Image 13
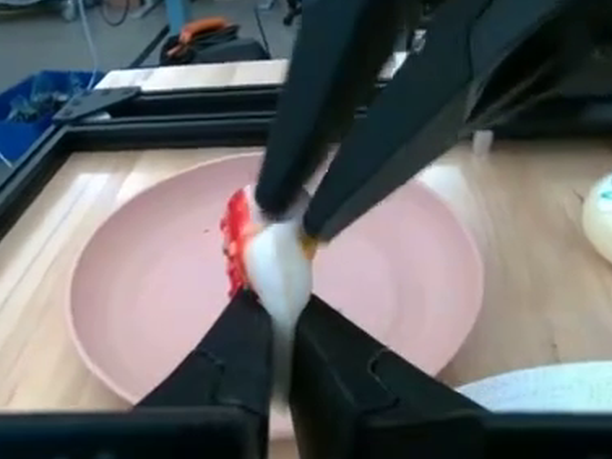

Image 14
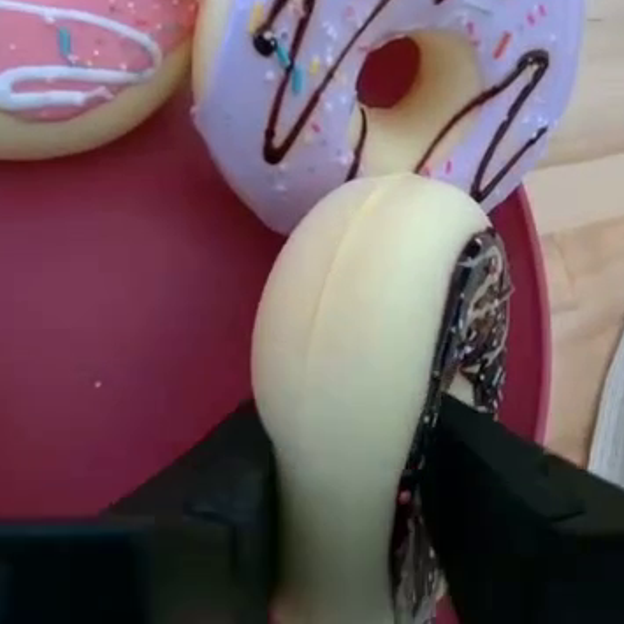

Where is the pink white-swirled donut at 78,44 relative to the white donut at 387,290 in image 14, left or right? Left.
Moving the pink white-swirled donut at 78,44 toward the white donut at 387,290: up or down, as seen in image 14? Down.
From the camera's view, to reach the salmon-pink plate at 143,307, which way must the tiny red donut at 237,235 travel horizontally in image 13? Left.
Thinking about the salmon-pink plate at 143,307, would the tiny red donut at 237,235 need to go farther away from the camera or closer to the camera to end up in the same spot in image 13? Farther.
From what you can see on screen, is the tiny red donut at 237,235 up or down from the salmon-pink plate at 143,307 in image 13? Up.
